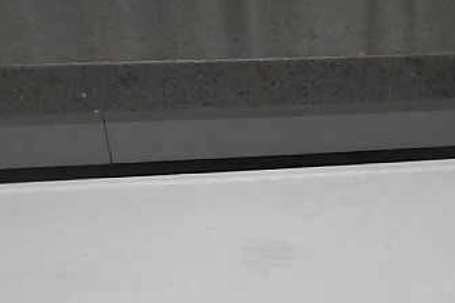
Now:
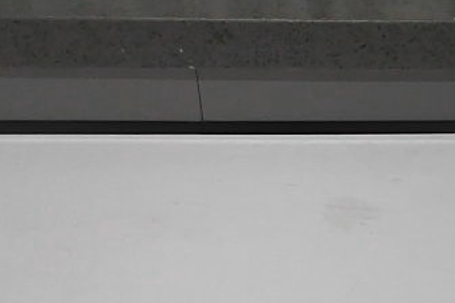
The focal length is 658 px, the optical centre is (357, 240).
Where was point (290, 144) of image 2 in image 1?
[204, 184]
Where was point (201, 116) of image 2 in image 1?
[110, 159]
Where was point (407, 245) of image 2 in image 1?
[325, 285]
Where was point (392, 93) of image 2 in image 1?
[306, 127]
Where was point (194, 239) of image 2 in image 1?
[105, 292]
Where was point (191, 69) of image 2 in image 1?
[97, 112]
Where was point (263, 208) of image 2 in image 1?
[177, 254]
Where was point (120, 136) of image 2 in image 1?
[24, 184]
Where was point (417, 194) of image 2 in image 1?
[335, 230]
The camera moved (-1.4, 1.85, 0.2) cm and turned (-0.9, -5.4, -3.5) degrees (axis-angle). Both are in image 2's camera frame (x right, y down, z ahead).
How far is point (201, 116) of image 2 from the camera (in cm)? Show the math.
In image 1: (110, 159)
Lens distortion: small
Without the rotation = (110, 159) rotated by (0.9, 5.4, 3.5) degrees = (184, 138)
Parallax in y = 138 - 116 = 22 px
Pixels from centre = 138 - 240 = -102 px
Depth = (focal length · move down - pixels from centre · move ahead) / parallax = (658 · 1.85 - (-102) · 0.2) / 22 = (1217.3 - (-20.4)) / 22 = 1237.7 / 22 = 56.3 cm
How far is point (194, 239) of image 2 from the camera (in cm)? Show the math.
In image 1: (105, 292)
Lens distortion: small
Without the rotation = (105, 292) rotated by (0.9, 5.4, 3.5) degrees = (172, 267)
Parallax in y = 267 - 239 = 28 px
Pixels from centre = 267 - 240 = 27 px
Depth = (focal length · move down - pixels from centre · move ahead) / parallax = (658 · 1.85 - 27 · 0.2) / 28 = (1217.3 - 5.4) / 28 = 1211.9 / 28 = 43.3 cm
